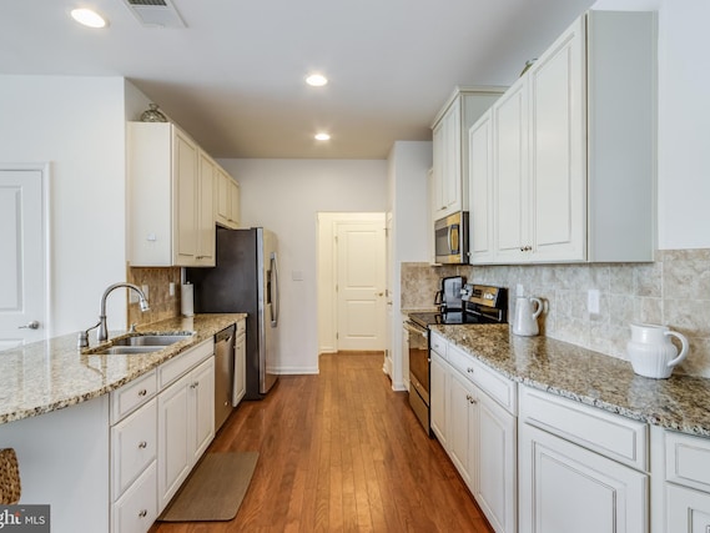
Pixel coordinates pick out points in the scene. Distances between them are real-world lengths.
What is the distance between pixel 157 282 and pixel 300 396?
69.9 inches

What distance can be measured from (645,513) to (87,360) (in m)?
2.35

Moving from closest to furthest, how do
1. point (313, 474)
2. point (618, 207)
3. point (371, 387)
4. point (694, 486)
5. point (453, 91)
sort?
1. point (694, 486)
2. point (618, 207)
3. point (313, 474)
4. point (453, 91)
5. point (371, 387)

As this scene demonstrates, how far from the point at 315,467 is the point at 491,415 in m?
1.34

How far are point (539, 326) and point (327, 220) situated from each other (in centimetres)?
394

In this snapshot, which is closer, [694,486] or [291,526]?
[694,486]

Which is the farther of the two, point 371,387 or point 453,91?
point 371,387

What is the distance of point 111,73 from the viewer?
2.55 meters

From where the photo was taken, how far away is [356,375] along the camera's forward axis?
458cm

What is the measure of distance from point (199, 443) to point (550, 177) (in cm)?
265

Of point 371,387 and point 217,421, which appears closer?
point 217,421

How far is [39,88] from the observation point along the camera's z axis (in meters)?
2.57

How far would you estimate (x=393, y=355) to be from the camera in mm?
3944

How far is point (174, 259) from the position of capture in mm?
2712

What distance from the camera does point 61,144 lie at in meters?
2.58

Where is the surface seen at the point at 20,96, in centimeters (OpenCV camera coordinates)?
(-230, -117, 256)

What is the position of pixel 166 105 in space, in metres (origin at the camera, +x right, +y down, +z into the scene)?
(-1.57, -1.35, 3.09)

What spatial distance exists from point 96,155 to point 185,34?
1.10 m

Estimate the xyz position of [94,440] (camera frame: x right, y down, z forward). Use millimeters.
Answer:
(-1037, 691, 1477)

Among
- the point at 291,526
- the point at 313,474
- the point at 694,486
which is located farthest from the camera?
the point at 313,474

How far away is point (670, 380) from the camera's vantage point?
4.42ft

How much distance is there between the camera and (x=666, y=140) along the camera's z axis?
1459 mm

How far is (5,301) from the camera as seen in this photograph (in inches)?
99.2
